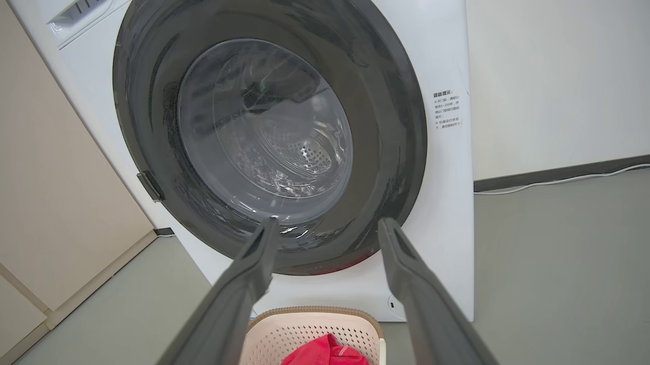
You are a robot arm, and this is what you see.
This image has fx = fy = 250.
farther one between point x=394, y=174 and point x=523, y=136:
point x=523, y=136
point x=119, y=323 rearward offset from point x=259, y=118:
38.3 cm
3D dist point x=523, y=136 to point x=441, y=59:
60.5 cm
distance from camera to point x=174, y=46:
31.8 cm
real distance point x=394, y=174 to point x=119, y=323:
101.4 cm
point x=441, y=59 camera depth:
27.7 cm
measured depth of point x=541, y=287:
49.9 cm
